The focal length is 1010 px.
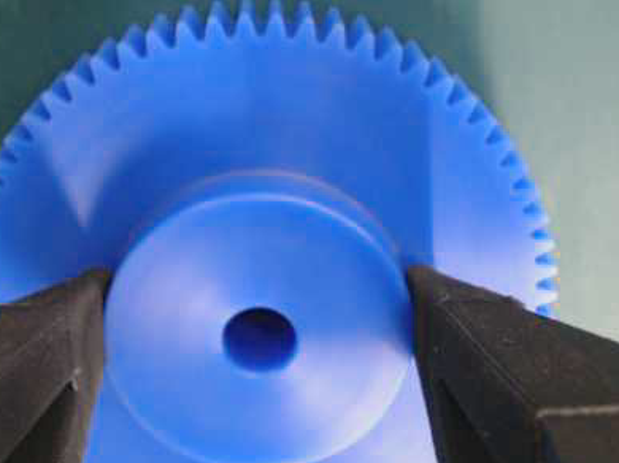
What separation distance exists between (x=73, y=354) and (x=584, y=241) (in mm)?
96

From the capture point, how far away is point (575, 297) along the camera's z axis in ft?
0.632

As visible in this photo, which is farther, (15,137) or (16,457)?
(15,137)

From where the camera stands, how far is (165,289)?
0.510ft

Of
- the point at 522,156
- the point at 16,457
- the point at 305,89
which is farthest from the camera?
the point at 522,156

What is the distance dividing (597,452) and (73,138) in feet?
0.319

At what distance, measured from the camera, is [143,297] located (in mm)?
156

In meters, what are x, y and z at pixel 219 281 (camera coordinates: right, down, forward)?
(-0.014, 0.008, 0.156)

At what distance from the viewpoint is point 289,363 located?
0.161 metres

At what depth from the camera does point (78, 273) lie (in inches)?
6.48

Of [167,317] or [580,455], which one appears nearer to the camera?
[580,455]

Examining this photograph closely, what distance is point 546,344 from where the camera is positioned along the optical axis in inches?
4.77

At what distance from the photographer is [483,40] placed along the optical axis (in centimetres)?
17.3

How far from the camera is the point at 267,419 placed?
164 mm

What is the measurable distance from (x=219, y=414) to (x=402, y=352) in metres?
0.031

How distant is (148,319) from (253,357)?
19mm

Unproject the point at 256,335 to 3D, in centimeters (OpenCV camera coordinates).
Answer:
(-0.9, 1.7, 16.8)

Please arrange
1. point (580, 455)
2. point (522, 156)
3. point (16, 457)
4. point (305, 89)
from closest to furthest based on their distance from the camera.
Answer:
point (580, 455) → point (16, 457) → point (305, 89) → point (522, 156)

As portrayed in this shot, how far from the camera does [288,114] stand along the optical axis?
15.7 cm

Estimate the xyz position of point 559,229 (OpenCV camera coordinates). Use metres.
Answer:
(0.046, 0.000, 0.187)

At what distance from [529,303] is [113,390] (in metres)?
0.071

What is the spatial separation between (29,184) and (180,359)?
3.7cm
